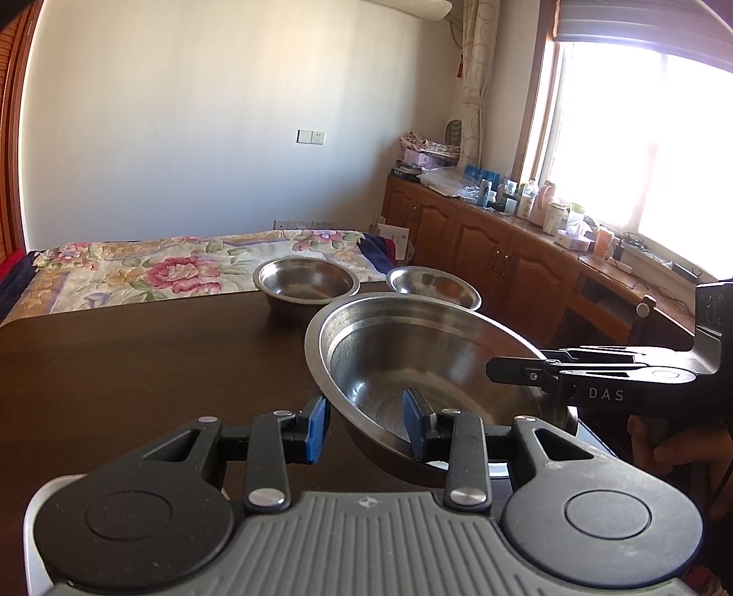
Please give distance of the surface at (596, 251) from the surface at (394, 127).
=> 1.52 m
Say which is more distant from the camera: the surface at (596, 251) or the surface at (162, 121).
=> the surface at (162, 121)
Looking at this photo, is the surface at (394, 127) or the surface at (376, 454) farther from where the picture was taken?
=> the surface at (394, 127)
